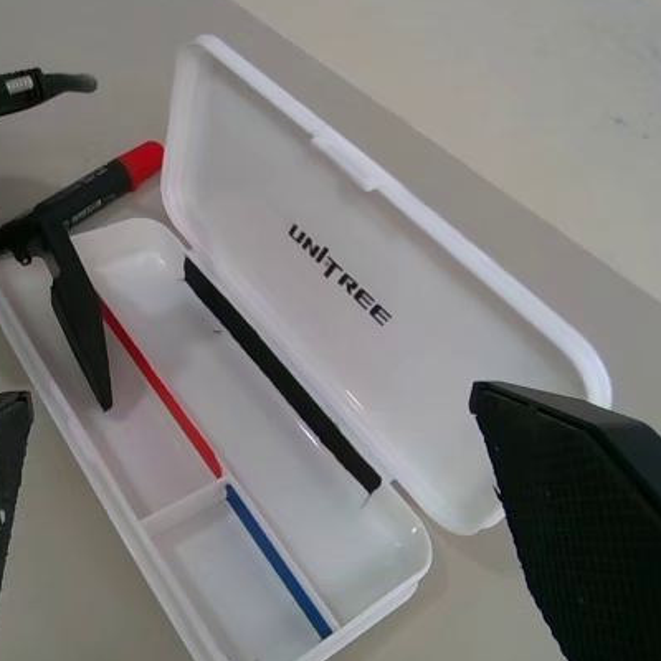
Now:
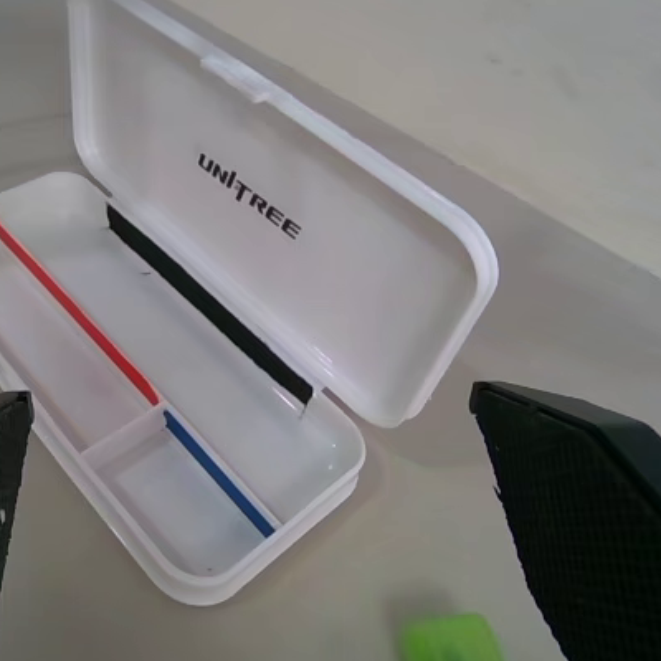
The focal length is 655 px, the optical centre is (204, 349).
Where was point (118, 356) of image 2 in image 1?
[185, 419]
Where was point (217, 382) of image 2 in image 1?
[282, 458]
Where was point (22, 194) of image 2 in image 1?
[103, 237]
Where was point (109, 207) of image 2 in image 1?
[187, 259]
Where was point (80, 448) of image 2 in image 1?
[140, 515]
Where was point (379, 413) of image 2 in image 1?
[452, 519]
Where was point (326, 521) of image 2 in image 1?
[384, 625]
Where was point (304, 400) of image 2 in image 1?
[370, 489]
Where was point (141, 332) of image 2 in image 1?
[209, 395]
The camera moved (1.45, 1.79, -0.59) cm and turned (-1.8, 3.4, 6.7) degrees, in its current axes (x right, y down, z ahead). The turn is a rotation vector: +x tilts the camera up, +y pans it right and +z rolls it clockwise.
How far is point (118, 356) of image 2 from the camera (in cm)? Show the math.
Same point in image 1: (185, 419)
Lens distortion: small
Corrected for the turn = (185, 419) rotated by (1.8, -3.4, -6.7) degrees = (153, 402)
Parallax in y = 402 − 356 = 46 px
Pixels from centre = 402 − 349 = 53 px
Depth = (focal length × move down − pixels from centre × move ahead) / parallax = (655 × 1.79 − 53 × (-0.59)) / 46 = (1172.45 − (-31.27)) / 46 = 1203.72 / 46 = 26.2 cm
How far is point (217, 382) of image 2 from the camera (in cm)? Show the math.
Same point in image 1: (282, 458)
Lens distortion: small
Corrected for the turn = (282, 458) rotated by (1.8, -3.4, -6.7) degrees = (253, 429)
Parallax in y = 429 − 382 = 47 px
Pixels from centre = 429 − 349 = 80 px
Depth = (focal length × move down − pixels from centre × move ahead) / parallax = (655 × 1.79 − 80 × (-0.59)) / 47 = (1172.45 − (-47.2)) / 47 = 1219.65 / 47 = 26.0 cm
